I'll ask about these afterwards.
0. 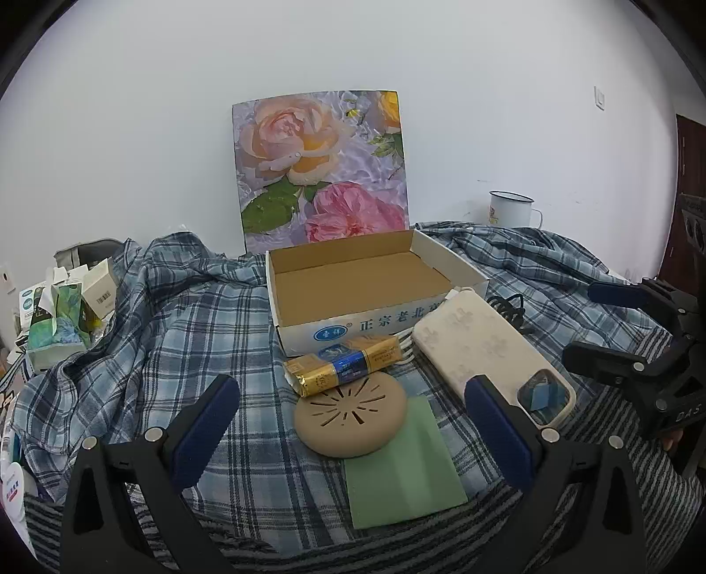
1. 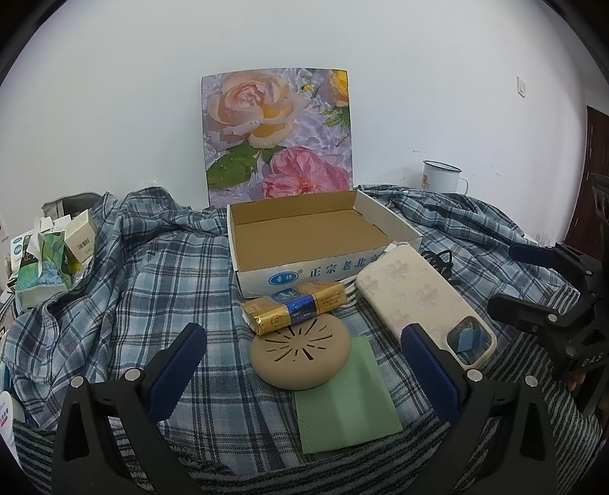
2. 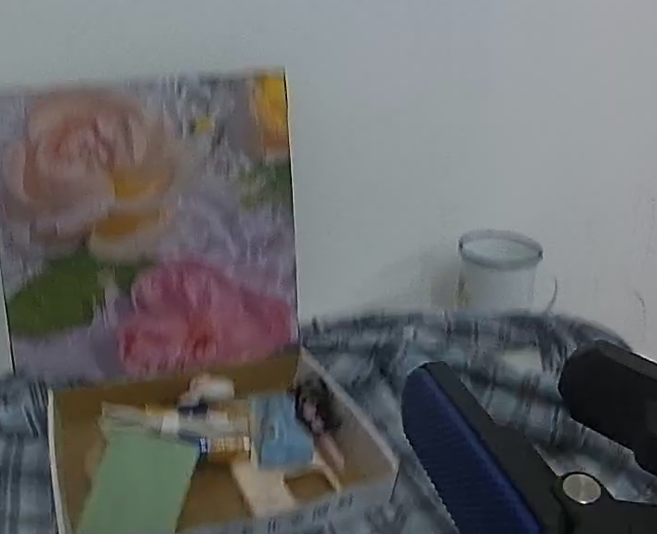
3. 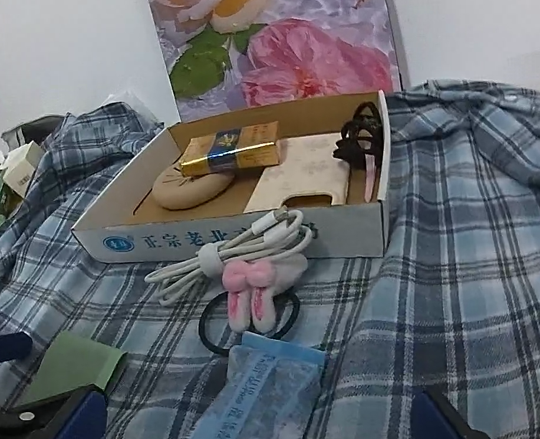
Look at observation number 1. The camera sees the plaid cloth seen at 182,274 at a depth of 27.0 centimetres.
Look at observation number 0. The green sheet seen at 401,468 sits 14.1 centimetres from the camera.
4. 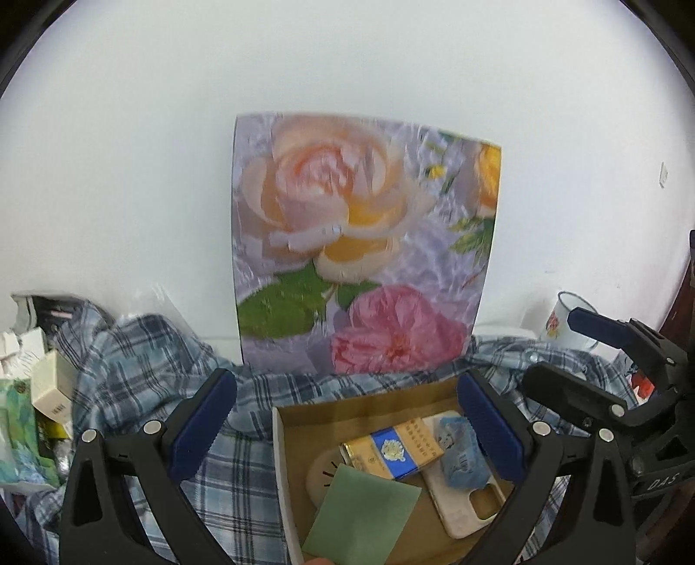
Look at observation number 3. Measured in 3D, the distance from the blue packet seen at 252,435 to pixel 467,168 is 23.8 centimetres.
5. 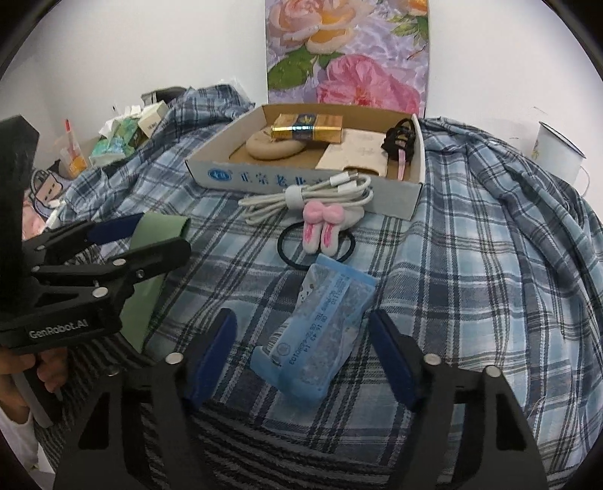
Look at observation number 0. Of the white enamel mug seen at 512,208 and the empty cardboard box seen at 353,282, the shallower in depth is the empty cardboard box.
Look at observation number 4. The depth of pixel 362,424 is 25.7 centimetres.
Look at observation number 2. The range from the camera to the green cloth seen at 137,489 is 36.4 centimetres.
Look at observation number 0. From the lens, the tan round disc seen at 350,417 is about 16.2 centimetres away.
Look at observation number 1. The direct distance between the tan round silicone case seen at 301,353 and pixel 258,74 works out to 46.9 centimetres.
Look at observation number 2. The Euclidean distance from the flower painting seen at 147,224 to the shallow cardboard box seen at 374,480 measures 31.2 centimetres.
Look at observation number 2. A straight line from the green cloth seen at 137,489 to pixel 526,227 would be 63.3 centimetres long.
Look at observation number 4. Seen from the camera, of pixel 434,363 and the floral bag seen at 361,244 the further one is pixel 434,363.
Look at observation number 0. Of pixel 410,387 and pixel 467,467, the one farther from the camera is pixel 410,387.
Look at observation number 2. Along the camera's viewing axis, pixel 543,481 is 8.0 centimetres out.
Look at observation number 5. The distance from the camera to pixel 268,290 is 14.9 centimetres.
